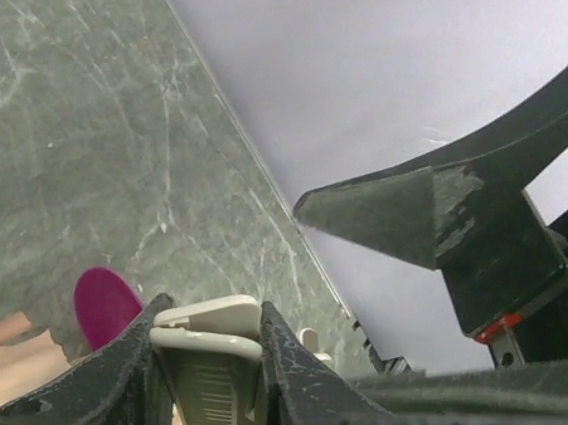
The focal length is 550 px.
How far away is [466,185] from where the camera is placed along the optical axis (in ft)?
0.712

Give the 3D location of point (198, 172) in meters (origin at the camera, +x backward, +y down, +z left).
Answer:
(-0.618, -0.044, 0.099)

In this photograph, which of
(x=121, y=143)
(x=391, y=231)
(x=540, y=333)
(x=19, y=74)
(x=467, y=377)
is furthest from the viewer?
(x=121, y=143)

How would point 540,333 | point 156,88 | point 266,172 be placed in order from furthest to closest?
point 266,172 → point 156,88 → point 540,333

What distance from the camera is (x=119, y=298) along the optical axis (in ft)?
1.360

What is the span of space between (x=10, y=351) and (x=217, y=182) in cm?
37.1

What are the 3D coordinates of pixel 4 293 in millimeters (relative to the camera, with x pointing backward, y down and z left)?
(-401, 63, 217)

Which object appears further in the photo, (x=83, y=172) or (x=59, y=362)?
(x=83, y=172)

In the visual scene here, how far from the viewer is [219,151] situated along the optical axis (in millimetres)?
661

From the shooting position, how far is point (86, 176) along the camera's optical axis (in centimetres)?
50.1

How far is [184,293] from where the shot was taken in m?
0.533

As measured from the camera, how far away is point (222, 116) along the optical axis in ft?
2.276

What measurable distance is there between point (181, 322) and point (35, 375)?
19.2 cm

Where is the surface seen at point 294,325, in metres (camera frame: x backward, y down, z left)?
(-0.636, 0.133, -0.011)

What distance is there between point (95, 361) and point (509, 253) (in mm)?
176

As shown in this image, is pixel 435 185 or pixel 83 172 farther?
pixel 83 172

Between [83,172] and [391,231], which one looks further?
[83,172]

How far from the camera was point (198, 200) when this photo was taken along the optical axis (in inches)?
23.62

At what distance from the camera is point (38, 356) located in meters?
0.286

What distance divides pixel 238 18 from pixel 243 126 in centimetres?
13.8

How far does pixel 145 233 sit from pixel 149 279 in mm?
48

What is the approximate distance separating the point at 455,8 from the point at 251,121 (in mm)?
288

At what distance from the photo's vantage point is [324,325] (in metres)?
0.677
